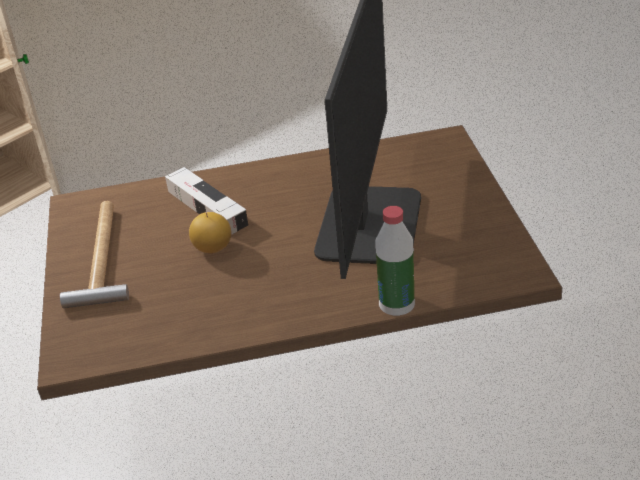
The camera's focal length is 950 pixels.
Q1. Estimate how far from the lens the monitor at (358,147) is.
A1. 5.0 ft

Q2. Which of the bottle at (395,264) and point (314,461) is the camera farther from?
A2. Point (314,461)

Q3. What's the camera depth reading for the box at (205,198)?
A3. 5.8 ft

